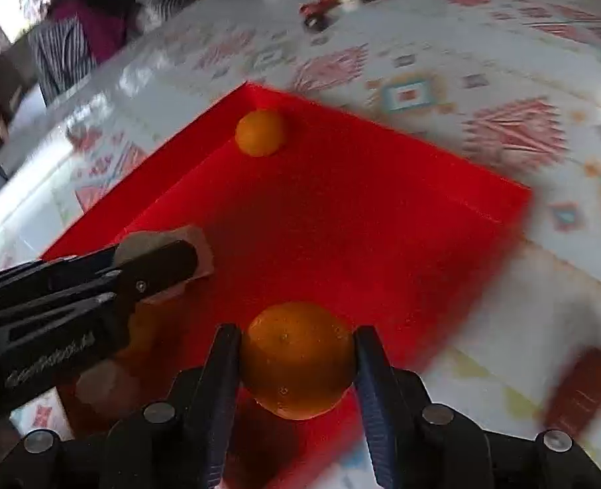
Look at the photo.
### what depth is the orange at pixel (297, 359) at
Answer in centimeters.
10.4

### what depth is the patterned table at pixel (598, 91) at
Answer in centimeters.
23.3

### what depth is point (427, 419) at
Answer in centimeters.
7.6

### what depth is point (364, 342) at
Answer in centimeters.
10.8

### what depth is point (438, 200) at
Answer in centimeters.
21.8

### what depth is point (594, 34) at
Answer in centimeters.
27.6

